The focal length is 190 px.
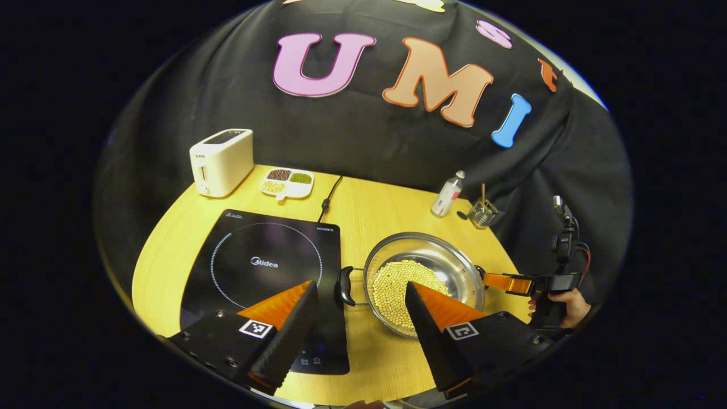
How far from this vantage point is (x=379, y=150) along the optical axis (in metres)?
0.585

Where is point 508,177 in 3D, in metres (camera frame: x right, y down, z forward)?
(0.704, -0.164, 0.669)

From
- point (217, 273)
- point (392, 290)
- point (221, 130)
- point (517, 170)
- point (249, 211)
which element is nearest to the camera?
point (217, 273)

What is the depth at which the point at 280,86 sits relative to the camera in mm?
388

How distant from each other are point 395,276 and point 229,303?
11.65 inches

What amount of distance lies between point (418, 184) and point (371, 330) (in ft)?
2.014

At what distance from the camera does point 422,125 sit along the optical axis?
0.512 meters

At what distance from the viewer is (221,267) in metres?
0.217

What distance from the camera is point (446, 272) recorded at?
35.5cm

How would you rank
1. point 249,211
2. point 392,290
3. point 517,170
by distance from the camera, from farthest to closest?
point 517,170 > point 249,211 > point 392,290

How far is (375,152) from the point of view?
1.941 ft

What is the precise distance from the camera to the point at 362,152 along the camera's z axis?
58.9 cm

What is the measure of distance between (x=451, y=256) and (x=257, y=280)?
1.280 ft

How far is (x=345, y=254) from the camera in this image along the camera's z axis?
384 mm

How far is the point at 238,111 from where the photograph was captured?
41.6cm

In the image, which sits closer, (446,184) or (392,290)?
(392,290)

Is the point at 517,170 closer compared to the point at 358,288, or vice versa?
the point at 358,288

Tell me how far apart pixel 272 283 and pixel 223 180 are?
338 mm

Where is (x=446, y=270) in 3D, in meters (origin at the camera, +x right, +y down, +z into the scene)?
(0.187, 0.161, 0.358)

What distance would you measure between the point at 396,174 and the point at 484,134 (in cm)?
39.7

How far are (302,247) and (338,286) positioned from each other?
104mm

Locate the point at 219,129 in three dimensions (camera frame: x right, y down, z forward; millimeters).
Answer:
(-517, -318, 439)

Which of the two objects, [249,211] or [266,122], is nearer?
[249,211]
